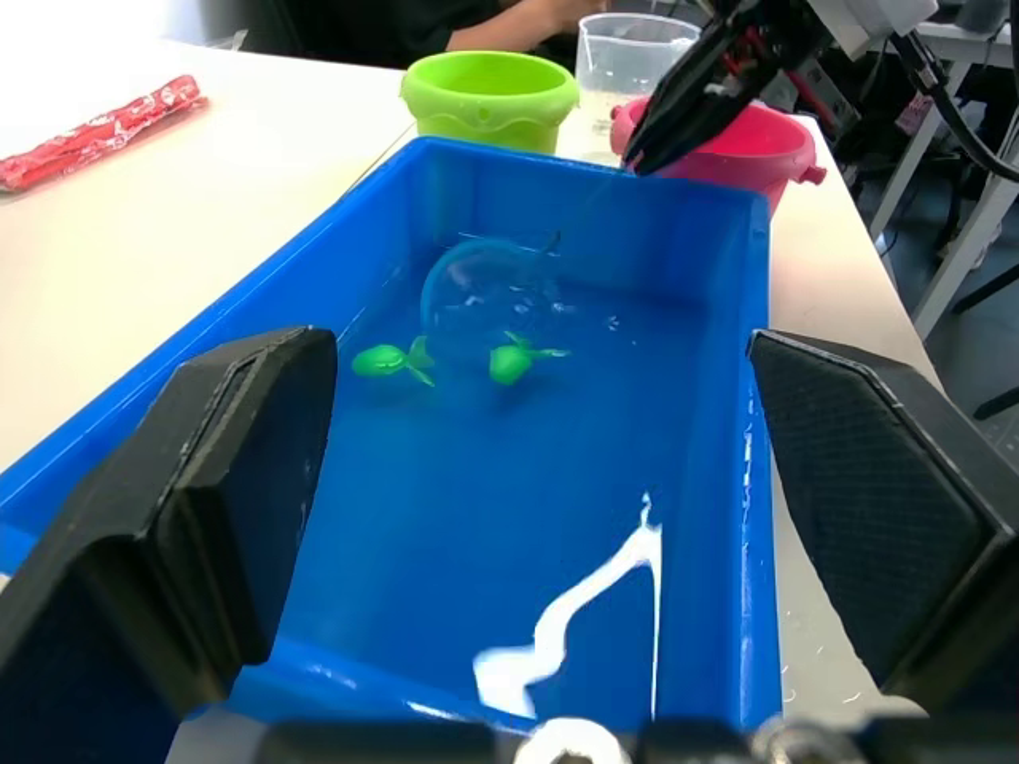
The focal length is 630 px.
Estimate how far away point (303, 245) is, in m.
0.25
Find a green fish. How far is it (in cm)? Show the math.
Pixel: (384, 358)
Edges: (354, 361), (432, 361)
Apparent size = 432 - 354 = 78 px
Physical size ≈ 3.6 cm
Distance from the camera = focal length × physical size / apparent size = 630 × 3.6 / 78 = 29.1 cm
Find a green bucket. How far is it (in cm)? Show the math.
Pixel: (465, 112)
Edges: (404, 84), (570, 109)
Apparent size = √((570 - 404)² + (109 - 84)²) = 168 px
Physical size ≈ 10.5 cm
Distance from the camera = focal length × physical size / apparent size = 630 × 10.5 / 168 = 39.4 cm
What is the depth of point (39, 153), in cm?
46.1
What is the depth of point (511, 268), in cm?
34.3
